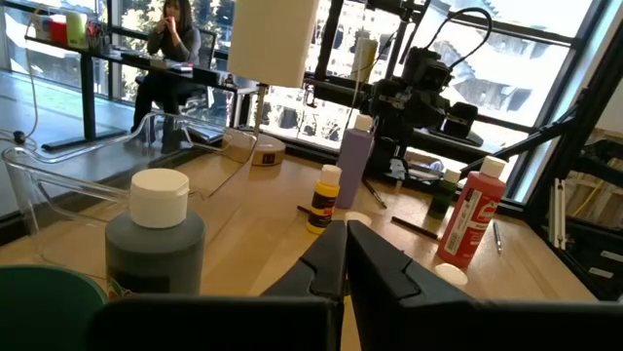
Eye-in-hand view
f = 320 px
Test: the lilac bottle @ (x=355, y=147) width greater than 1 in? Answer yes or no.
Yes
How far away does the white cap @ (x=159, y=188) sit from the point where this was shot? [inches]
It's roughly 6.7 in from the lens.
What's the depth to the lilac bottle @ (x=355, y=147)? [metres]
Looks like 0.525 m.
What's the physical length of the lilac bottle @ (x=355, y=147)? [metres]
0.165 m.
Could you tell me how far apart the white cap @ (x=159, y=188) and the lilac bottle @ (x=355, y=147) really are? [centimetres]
Roughly 39.0 cm.
